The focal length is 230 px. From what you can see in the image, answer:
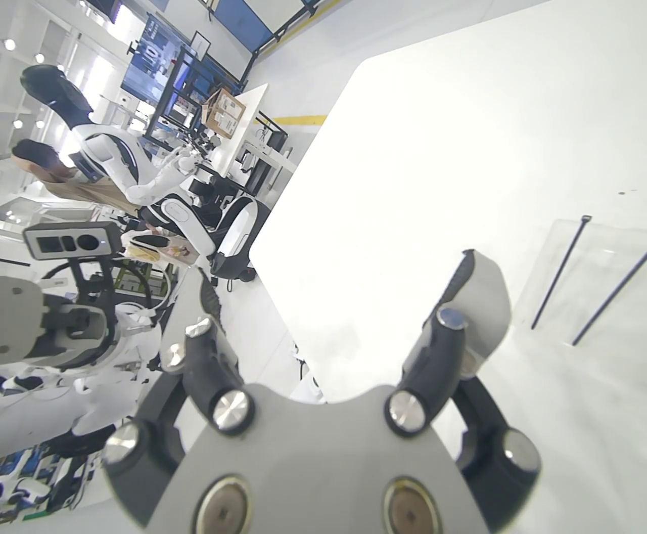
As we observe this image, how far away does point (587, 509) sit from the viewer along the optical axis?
14.8cm

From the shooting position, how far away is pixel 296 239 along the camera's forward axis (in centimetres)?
51.0

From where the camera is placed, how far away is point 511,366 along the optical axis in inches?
7.90

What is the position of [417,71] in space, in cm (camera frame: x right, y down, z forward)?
(14.2, -31.5, 39.5)

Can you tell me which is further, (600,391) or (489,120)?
(489,120)

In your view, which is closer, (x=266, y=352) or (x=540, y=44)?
(x=540, y=44)

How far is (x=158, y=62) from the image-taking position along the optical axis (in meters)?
3.133

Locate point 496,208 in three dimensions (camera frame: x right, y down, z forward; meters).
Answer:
(0.178, -0.048, 0.250)

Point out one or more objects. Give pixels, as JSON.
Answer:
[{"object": "clear sheet", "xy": [601, 243]}]

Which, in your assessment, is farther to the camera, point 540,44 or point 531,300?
point 540,44

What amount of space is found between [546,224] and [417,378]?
239 mm

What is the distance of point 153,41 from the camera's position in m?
3.020

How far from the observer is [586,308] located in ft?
0.594

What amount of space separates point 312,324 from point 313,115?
218.0 centimetres

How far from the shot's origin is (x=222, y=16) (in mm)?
3233

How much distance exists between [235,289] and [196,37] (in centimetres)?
346.3

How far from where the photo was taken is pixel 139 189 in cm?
109.0

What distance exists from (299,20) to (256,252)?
3.899m
